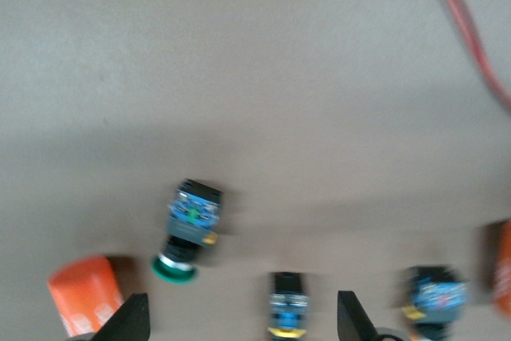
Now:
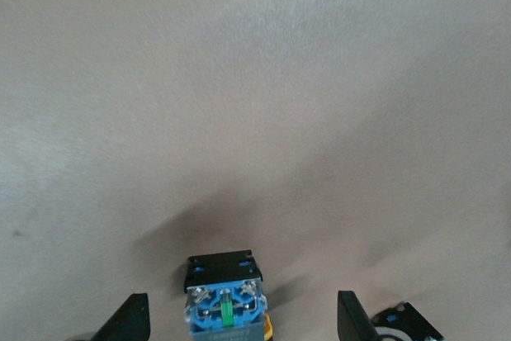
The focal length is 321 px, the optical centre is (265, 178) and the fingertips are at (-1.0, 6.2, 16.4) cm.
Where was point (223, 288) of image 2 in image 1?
[197, 200]
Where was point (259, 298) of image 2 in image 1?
[214, 216]
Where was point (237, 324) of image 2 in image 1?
[196, 224]
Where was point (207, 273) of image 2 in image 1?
[192, 190]
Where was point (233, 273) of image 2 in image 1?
[206, 196]
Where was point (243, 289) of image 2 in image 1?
[208, 206]
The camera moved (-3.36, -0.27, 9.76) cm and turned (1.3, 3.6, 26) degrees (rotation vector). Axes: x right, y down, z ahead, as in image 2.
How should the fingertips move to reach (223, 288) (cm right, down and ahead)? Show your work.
Match in image 1: (197, 200)
Lens distortion: small
With the camera's turn undone = (197, 200) rotated by (-1.3, -3.6, -26) degrees = (195, 240)
Shift in y = 240 - 288 = -48 px
Pixels from centre = 240 - 178 = 62 px
Depth = (focal length * move down - pixels from centre * move ahead) / shift = (321 * (-0.27) - 62 * 9.76) / (-48) = (-86.67 - 605.12) / (-48) = -691.79 / (-48) = 14.4 cm
Right of the camera = (x - centre x) * depth / focal length = (223 - 265) * 14.4 / 321 = -1.9 cm
Down from the camera = (y - centre y) * depth / focal length = (288 - 178) * 14.4 / 321 = 4.9 cm
From the fingertips = (right, down, depth) - fingertips = (-1.9, 4.9, 14.4) - (-1.0, 6.2, 16.4) = (-0.9, -1.3, -2.0) cm
Between the fingers? maybe
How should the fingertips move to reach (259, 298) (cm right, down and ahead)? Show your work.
Match in image 1: (214, 216)
Lens distortion: small
With the camera's turn undone = (214, 216) rotated by (-1.3, -3.6, -26) degrees = (217, 247)
Shift in y = 247 - 298 = -51 px
Pixels from centre = 247 - 178 = 69 px
Depth = (focal length * move down - pixels from centre * move ahead) / shift = (321 * (-0.27) - 69 * 9.76) / (-51) = (-86.67 - 673.44) / (-51) = -760.11 / (-51) = 14.9 cm
Right of the camera = (x - centre x) * depth / focal length = (259 - 265) * 14.9 / 321 = -0.3 cm
Down from the camera = (y - centre y) * depth / focal length = (298 - 178) * 14.9 / 321 = 5.6 cm
From the fingertips = (right, down, depth) - fingertips = (-0.3, 5.6, 14.9) - (-1.0, 6.2, 16.4) = (0.7, -0.6, -1.5) cm
Between the fingers? yes
